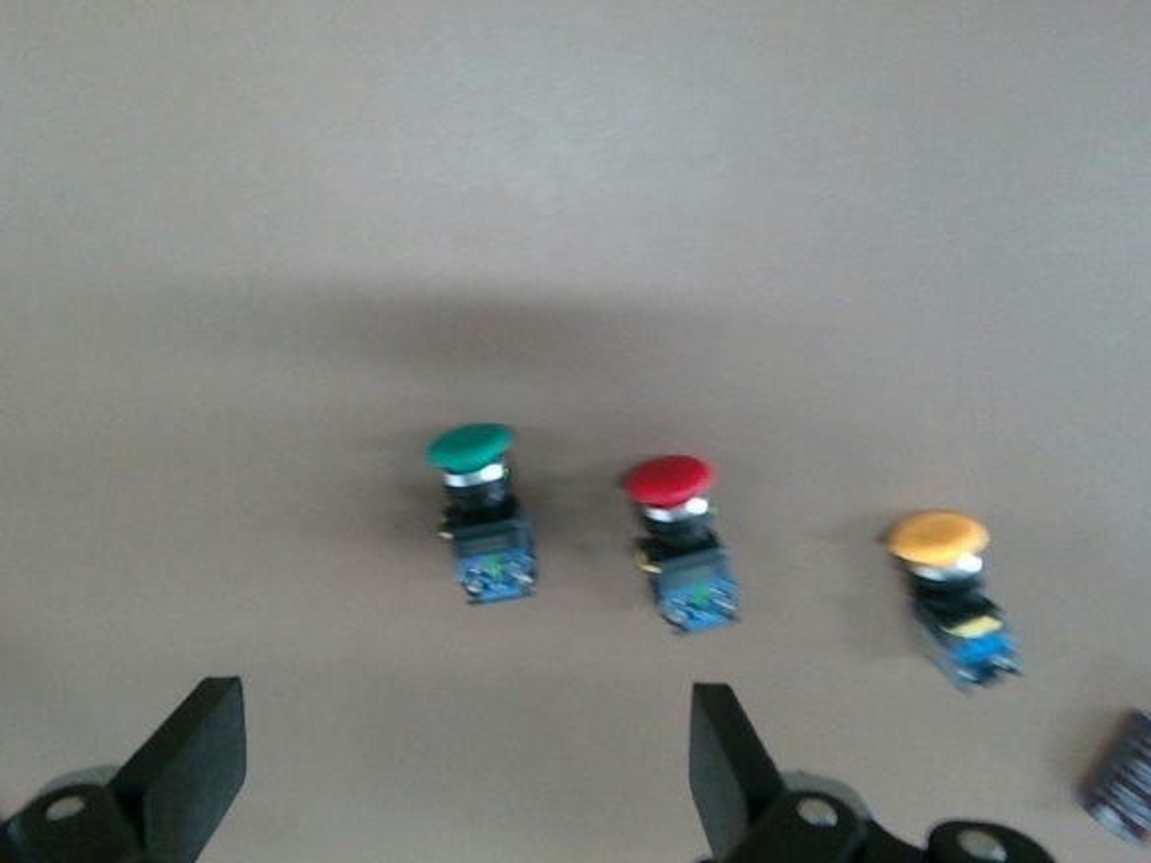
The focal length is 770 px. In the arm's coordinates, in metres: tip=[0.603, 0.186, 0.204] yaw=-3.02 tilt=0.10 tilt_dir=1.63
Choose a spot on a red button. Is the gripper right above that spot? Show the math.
Red button: pixel (678, 536)
Where the gripper would land: (499, 470)
Offset right in the picture ≈ 0.082 m
Offset up in the picture ≈ -0.032 m
Picture right, in the arm's axes = (cos(yaw), sin(yaw)) = (cos(-3.02), sin(-3.02)) = (-0.993, -0.121)
Picture up, in the arm's axes = (-sin(yaw), cos(yaw)) = (0.121, -0.993)
Move = offset right * picture right + offset up * picture up = 0.082 * (-0.993, -0.121) + (-0.032) * (0.121, -0.993) = (-0.085, 0.022) m
Target = tip + move = (0.603, 0.186) + (-0.085, 0.022) = (0.518, 0.208) m
Length of the move = sqrt((-0.085)^2 + 0.022^2) = 0.088 m
Lined up (within 0.02 m)? 0.088 >= 0.02, so no
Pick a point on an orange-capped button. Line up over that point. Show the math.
Orange-capped button: pixel (948, 590)
Where the gripper would land: (499, 470)
Offset right in the picture ≈ 0.209 m
Offset up in the picture ≈ -0.060 m
Picture right, in the arm's axes = (cos(yaw), sin(yaw)) = (cos(-3.02), sin(-3.02)) = (-0.993, -0.121)
Picture up, in the arm's axes = (-sin(yaw), cos(yaw)) = (0.121, -0.993)
Move = offset right * picture right + offset up * picture up = 0.209 * (-0.993, -0.121) + (-0.060) * (0.121, -0.993) = (-0.215, 0.034) m
Target = tip + move = (0.603, 0.186) + (-0.215, 0.034) = (0.388, 0.220) m
Length of the move = sqrt((-0.215)^2 + 0.034^2) = 0.218 m
Lined up before the move (within 0.02 m)? 0.218 >= 0.02, so no
